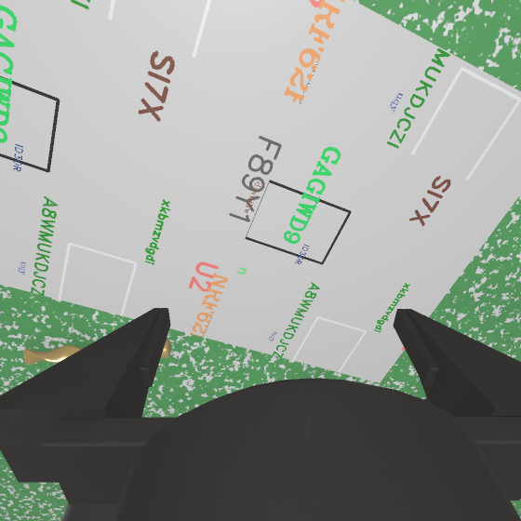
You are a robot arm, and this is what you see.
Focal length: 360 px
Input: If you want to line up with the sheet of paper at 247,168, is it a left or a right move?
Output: Left.
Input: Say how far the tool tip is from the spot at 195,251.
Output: 0.117 meters.
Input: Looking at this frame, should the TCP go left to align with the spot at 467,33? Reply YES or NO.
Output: NO.
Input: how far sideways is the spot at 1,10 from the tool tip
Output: 0.119 meters to the left.
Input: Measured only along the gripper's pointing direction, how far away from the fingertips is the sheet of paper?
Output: 0.106 meters.
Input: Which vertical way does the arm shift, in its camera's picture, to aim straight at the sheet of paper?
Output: Up.
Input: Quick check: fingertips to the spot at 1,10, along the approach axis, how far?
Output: 0.102 meters.
